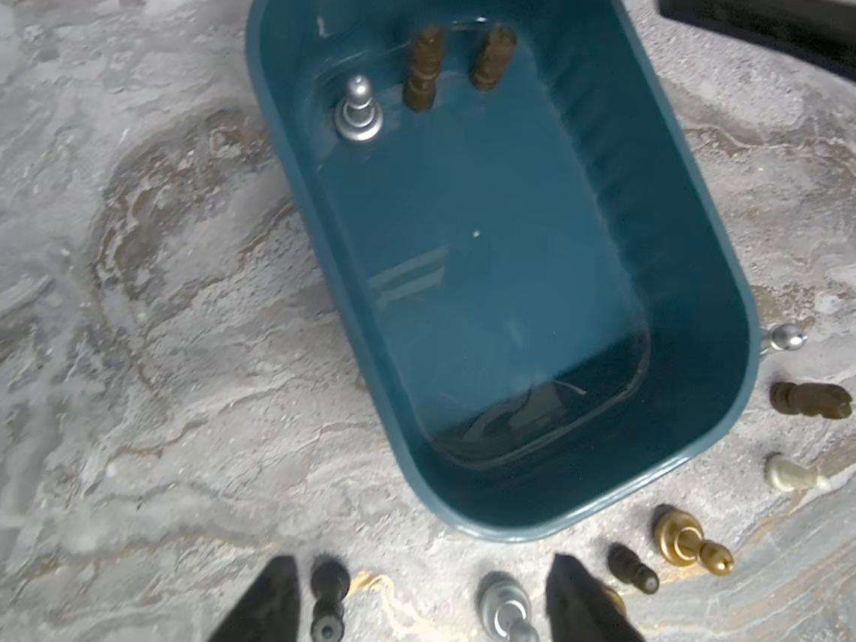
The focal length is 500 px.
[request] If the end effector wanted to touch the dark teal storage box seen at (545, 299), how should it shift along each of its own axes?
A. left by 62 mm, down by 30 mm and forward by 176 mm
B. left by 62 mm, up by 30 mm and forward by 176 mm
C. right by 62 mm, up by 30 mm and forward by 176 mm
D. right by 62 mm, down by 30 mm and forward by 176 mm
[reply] D.
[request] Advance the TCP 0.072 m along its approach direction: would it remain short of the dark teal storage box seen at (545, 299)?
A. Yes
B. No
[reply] A.
